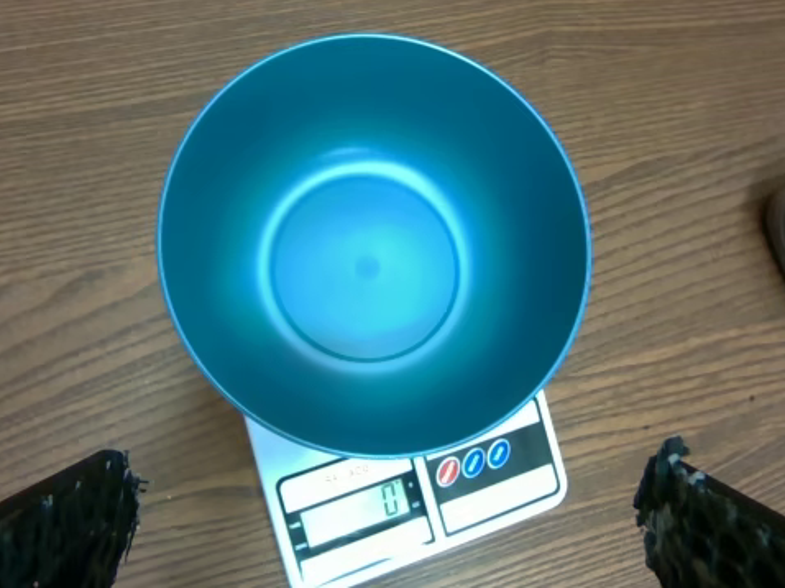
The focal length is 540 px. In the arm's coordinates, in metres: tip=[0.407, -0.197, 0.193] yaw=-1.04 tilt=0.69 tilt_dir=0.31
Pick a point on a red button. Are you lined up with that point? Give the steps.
Red button: at (447, 475)
Going straight down, the gripper lands at: (343, 447)
Error right in the image ≈ 0.061 m
Error up in the image ≈ -0.019 m
Image right, in the arm's axes = (cos(yaw), sin(yaw)) = (cos(-1.04), sin(-1.04)) = (0.506, -0.862)
Image up, in the arm's axes = (-sin(yaw), cos(yaw)) = (0.862, 0.506)
Move = error right × image right + error up × image up = 0.061 × (0.506, -0.862) + (-0.019) × (0.862, 0.506) = (0.014, -0.062) m
Target = tip + move = (0.407, -0.197) + (0.014, -0.062) = (0.421, -0.259) m
Length of the move = √(0.014² + (-0.062)²) = 0.064 m
Lined up (within 0.02 m)? 0.064 ≥ 0.02, so no
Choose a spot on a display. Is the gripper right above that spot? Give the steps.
Display: at (378, 505)
Going straight down, the gripper lands at: (343, 447)
Error right in the image ≈ 0.026 m
Error up in the image ≈ -0.034 m
Image right, in the arm's axes = (cos(yaw), sin(yaw)) = (cos(-1.04), sin(-1.04)) = (0.506, -0.862)
Image up, in the arm's axes = (-sin(yaw), cos(yaw)) = (0.862, 0.506)
Move = error right × image right + error up × image up = 0.026 × (0.506, -0.862) + (-0.034) × (0.862, 0.506) = (-0.016, -0.040) m
Target = tip + move = (0.407, -0.197) + (-0.016, -0.040) = (0.391, -0.237) m
Length of the move = √((-0.016)² + (-0.040)²) = 0.043 m
Lined up (within 0.02 m)? 0.043 ≥ 0.02, so no
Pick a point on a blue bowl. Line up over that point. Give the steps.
Blue bowl: at (373, 237)
Going straight down, the gripper lands at: (343, 447)
Error right in the image ≈ 0.017 m
Error up in the image ≈ 0.097 m
Image right, in the arm's axes = (cos(yaw), sin(yaw)) = (cos(-1.04), sin(-1.04)) = (0.506, -0.862)
Image up, in the arm's axes = (-sin(yaw), cos(yaw)) = (0.862, 0.506)
Move = error right × image right + error up × image up = 0.017 × (0.506, -0.862) + 0.097 × (0.862, 0.506) = (0.092, 0.034) m
Target = tip + move = (0.407, -0.197) + (0.092, 0.034) = (0.499, -0.163) m
Length of the move = √(0.092² + 0.034²) = 0.098 m
Lined up before the move (within 0.02 m)? 0.098 ≥ 0.02, so no
